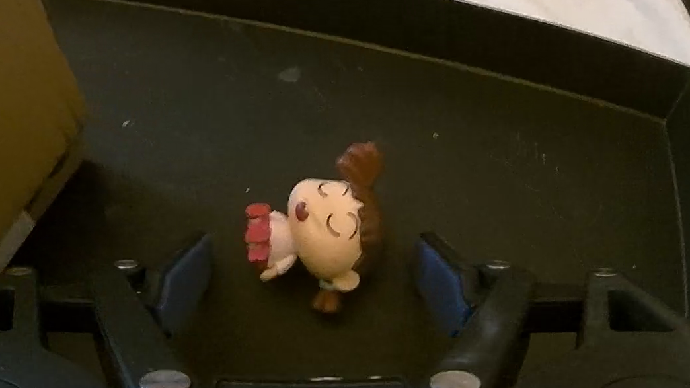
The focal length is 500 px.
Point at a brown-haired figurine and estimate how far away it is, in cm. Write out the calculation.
Position in the image: (328, 228)
Edges: (261, 277), (379, 207)
Span in the image = sqrt((379 - 261)**2 + (277 - 207)**2) = 137 px
Actual span ~ 4.0 cm
Distance = focal length * actual span / span in the image = 500 * 4.0 / 137 = 14.6 cm
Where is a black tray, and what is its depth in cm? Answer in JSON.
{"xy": [560, 153], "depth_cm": 18.6}
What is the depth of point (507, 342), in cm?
6.5
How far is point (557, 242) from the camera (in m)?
0.16
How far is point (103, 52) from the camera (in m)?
0.23
